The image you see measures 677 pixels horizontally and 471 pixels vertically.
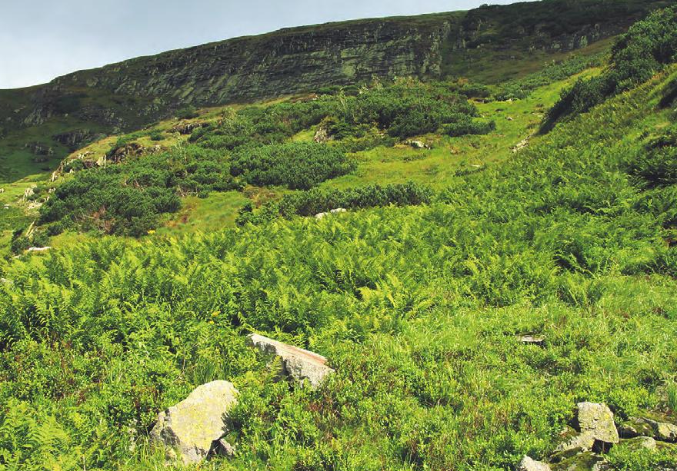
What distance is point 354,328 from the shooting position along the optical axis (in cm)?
665

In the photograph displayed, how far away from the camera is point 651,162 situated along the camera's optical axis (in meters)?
11.8

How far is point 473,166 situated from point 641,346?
783 inches

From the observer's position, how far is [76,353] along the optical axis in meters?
5.65

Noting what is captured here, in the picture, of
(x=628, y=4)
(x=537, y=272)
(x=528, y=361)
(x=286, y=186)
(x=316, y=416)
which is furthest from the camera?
(x=628, y=4)

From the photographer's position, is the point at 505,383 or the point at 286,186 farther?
the point at 286,186

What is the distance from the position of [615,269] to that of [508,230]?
2557mm

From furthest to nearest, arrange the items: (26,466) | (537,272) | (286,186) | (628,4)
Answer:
(628,4) → (286,186) → (537,272) → (26,466)

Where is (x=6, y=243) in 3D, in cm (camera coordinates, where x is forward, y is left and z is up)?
(3017, 2345, -54)

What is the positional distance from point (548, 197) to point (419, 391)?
9.28 metres

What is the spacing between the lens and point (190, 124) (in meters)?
56.5

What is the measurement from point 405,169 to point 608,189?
16763 mm

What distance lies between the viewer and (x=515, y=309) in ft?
23.5

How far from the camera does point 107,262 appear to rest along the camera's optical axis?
9.99 m

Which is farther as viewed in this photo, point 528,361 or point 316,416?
point 528,361

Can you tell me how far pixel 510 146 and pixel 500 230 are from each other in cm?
1814

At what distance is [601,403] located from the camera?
4.40m

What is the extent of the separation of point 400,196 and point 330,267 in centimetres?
1157

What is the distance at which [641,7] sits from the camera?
218 ft

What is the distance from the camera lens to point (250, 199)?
1065 inches

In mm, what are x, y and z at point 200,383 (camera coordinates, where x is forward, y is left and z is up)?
(5371, 1749, -1882)

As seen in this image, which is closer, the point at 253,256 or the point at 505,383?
the point at 505,383

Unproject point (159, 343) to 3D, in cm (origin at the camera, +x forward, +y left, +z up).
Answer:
(599, 252, -152)
